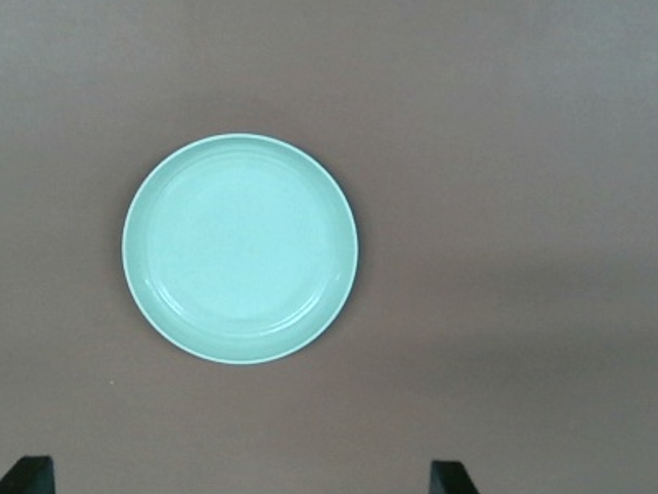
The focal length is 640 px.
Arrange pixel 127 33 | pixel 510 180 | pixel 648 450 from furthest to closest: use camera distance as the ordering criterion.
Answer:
pixel 648 450
pixel 510 180
pixel 127 33

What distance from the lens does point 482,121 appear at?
55.4cm

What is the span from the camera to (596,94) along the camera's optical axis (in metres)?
0.557

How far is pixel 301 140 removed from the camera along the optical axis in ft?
1.789

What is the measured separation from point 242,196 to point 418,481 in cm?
32.2

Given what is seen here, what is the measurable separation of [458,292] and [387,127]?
16.1cm

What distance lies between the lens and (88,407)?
1.902 ft

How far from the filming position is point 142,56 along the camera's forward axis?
1.708ft

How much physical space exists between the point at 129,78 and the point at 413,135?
24.6cm

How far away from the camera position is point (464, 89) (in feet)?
1.796

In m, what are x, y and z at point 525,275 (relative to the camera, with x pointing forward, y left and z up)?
(0.585, -0.176, -0.026)

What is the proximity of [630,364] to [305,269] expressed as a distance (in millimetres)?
320

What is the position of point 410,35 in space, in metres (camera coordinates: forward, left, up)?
(0.535, -0.067, 0.177)

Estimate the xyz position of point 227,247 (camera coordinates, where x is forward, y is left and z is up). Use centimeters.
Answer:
(55.2, 8.9, -0.1)

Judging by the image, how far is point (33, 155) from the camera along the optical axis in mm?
530

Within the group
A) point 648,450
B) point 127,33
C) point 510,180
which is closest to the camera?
point 127,33

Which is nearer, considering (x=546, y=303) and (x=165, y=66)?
(x=165, y=66)

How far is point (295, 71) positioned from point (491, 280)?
0.253 m

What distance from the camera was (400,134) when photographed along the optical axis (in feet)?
1.807

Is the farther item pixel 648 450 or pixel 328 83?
pixel 648 450

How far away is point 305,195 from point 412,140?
0.339 feet

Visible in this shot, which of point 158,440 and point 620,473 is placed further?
point 620,473

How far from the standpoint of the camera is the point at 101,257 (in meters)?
0.552
